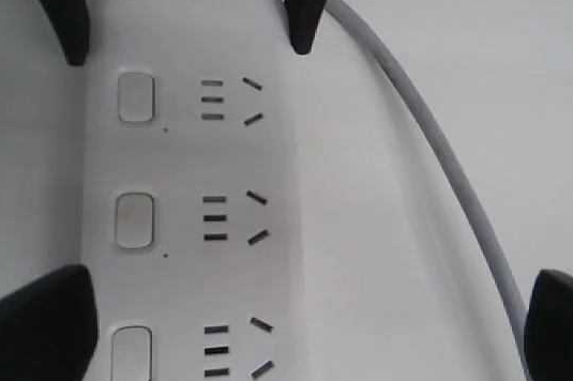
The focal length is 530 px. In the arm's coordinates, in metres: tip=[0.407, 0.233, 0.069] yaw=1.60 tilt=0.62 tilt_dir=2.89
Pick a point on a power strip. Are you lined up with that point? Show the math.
Power strip: pixel (182, 271)
Going straight down, the gripper lands at: (273, 325)
Gap right in the picture: about -0.030 m
Gap up in the picture: about 0.017 m
Picture right, in the arm's axes = (cos(yaw), sin(yaw)) = (cos(1.60), sin(1.60)) = (-0.029, 1.000)
Picture up, in the arm's axes = (-sin(yaw), cos(yaw)) = (-1.000, -0.029)
Move = gap right * picture right + gap up * picture up = -0.030 * (-0.029, 1.000) + 0.017 * (-1.000, -0.029) = (-0.016, -0.030) m
Goal = tip + move = (0.407, 0.233) + (-0.016, -0.030) = (0.391, 0.203) m
Distance to move = sqrt((-0.016)^2 + (-0.030)^2) = 0.034 m
Lined up (within 0.02 m)? 0.034 >= 0.02, so no
